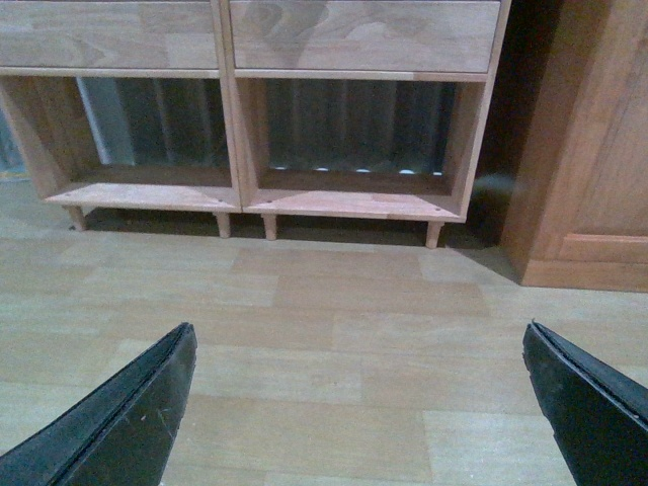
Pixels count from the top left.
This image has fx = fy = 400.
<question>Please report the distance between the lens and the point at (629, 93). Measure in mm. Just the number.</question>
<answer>765</answer>
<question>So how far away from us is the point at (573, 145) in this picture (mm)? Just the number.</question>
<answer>826</answer>
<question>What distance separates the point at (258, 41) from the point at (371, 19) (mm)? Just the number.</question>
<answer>260</answer>
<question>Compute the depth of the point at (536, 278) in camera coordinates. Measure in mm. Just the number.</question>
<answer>984</answer>
